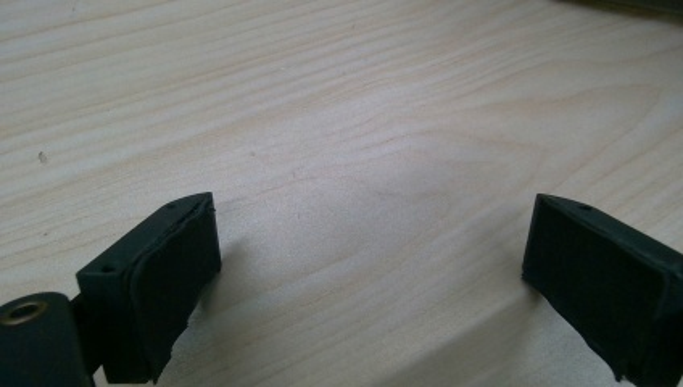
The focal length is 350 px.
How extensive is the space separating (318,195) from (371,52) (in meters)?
0.066

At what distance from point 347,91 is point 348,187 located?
4.0 centimetres

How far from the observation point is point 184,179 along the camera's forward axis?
114 mm

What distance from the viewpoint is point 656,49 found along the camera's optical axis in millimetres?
139

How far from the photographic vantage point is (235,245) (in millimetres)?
103

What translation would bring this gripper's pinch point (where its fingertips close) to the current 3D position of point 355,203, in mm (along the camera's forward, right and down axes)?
(-4, -5, -4)

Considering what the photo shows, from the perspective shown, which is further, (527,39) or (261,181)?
(527,39)

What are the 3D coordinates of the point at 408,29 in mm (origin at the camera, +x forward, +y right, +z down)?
(144, 28, -68)

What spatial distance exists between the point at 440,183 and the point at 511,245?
0.028 meters

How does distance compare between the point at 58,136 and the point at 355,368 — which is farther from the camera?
the point at 58,136

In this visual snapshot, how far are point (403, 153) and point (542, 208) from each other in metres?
0.048

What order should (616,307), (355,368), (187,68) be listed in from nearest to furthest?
(616,307)
(355,368)
(187,68)

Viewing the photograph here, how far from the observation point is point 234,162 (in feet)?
0.382

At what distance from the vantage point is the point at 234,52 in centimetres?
13.9

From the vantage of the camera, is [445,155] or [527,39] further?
[527,39]

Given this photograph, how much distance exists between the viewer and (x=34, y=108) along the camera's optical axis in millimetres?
128

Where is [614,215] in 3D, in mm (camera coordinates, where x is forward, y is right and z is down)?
(107, 84, 7)

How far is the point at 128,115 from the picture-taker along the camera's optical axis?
12.6 centimetres

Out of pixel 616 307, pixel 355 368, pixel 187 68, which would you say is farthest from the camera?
pixel 187 68

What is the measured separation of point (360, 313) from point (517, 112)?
90 mm

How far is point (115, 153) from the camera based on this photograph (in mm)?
118

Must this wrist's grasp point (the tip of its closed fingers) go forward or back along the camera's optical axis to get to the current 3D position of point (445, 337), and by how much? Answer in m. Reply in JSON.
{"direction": "back", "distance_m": 0.022}

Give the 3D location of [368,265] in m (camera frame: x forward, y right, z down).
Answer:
(0.100, 0.008, 0.020)

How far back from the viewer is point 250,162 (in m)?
0.116

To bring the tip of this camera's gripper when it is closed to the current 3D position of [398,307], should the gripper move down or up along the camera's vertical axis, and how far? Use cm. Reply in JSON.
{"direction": "down", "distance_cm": 2.3}

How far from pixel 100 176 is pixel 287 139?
2.47 inches

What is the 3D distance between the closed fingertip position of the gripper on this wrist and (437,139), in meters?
0.035
